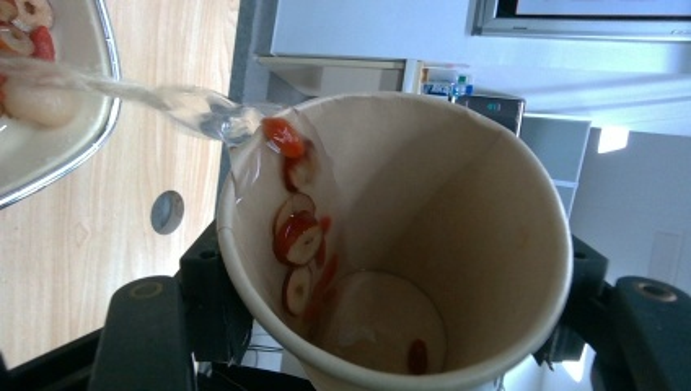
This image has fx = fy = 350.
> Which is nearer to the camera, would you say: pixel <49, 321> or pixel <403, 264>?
Pixel <403, 264>
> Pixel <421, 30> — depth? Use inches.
54.6 in
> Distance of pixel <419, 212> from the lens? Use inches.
5.4 in
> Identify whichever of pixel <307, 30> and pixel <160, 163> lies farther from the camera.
Pixel <307, 30>
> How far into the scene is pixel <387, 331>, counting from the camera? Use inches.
5.5 in
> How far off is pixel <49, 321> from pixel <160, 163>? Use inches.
6.5 in
